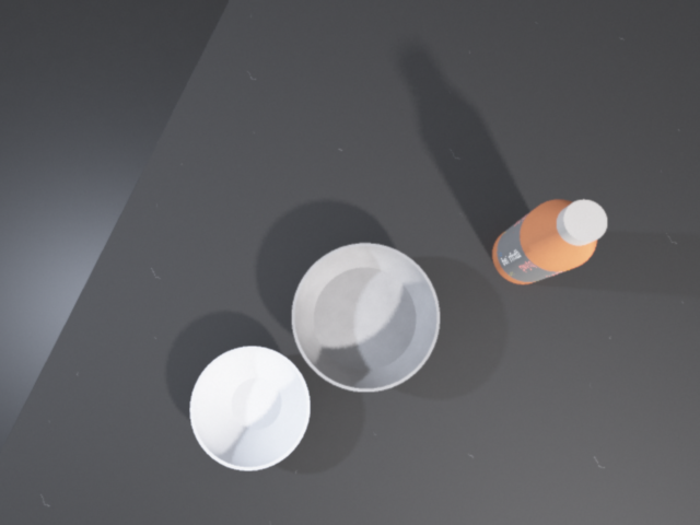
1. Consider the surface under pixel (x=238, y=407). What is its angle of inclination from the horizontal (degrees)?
0 degrees
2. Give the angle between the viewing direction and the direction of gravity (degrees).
10 degrees
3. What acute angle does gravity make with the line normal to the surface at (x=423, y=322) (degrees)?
62 degrees
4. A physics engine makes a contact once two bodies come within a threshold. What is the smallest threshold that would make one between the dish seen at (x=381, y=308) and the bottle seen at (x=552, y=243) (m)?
0.071 meters
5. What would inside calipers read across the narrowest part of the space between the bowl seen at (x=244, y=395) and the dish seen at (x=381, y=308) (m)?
0.013 meters
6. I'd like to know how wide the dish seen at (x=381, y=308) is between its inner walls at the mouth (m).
0.123 meters
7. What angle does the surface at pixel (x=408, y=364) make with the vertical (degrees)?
22 degrees
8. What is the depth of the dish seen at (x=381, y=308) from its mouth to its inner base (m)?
0.034 meters
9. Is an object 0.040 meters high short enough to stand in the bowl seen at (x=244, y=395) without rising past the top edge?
no
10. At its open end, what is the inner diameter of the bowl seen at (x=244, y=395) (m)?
0.098 meters
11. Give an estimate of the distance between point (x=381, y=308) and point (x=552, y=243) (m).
0.165 meters
